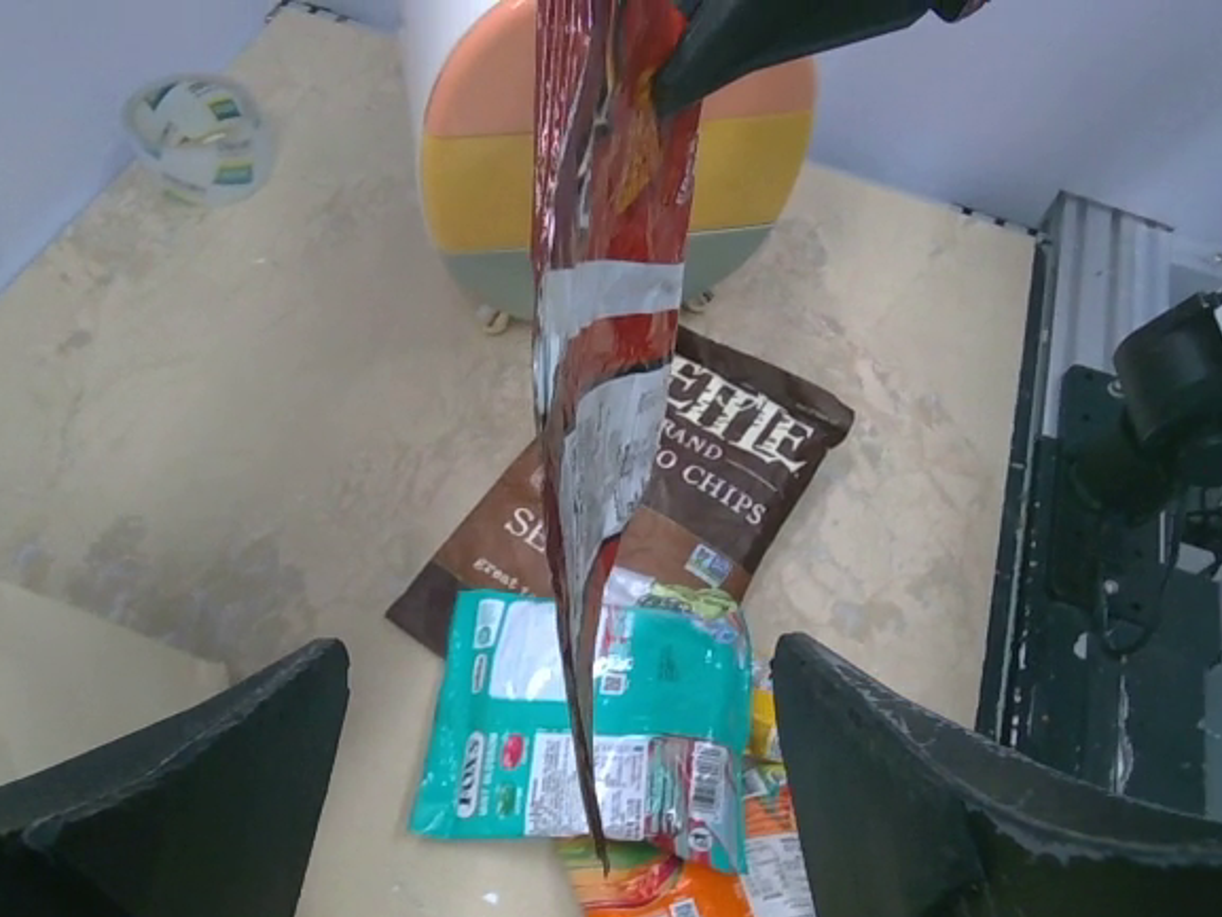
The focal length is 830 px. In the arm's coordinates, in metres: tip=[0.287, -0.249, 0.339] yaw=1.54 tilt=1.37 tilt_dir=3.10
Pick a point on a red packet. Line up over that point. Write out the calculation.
Red packet: at (615, 164)
Spot straight below the gripper: (541, 879)
Error right in the image: about 0.010 m
Error up in the image: about 0.111 m
Image right, in the arm's axes = (cos(yaw), sin(yaw)) = (cos(1.54), sin(1.54)) = (0.031, 1.000)
Image up, in the arm's axes = (-sin(yaw), cos(yaw)) = (-1.000, 0.031)
Move = error right * image right + error up * image up = 0.010 * (0.031, 1.000) + 0.111 * (-1.000, 0.031) = (-0.111, 0.013) m
Goal = tip + move = (0.287, -0.249) + (-0.111, 0.013) = (0.176, -0.236) m
Distance to move = sqrt((-0.111)^2 + 0.013^2) = 0.112 m
Lined up already (within 0.02 m)? 0.112 >= 0.02, so no
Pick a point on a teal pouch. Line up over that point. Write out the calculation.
Teal pouch: at (670, 672)
Spot straight below the gripper: (541, 879)
Error right in the image: about 0.063 m
Error up in the image: about 0.094 m
Image right, in the arm's axes = (cos(yaw), sin(yaw)) = (cos(1.54), sin(1.54)) = (0.031, 1.000)
Image up, in the arm's axes = (-sin(yaw), cos(yaw)) = (-1.000, 0.031)
Move = error right * image right + error up * image up = 0.063 * (0.031, 1.000) + 0.094 * (-1.000, 0.031) = (-0.092, 0.066) m
Goal = tip + move = (0.287, -0.249) + (-0.092, 0.066) = (0.195, -0.183) m
Distance to move = sqrt((-0.092)^2 + 0.066^2) = 0.113 m
Lined up already (within 0.02 m)? 0.113 >= 0.02, so no
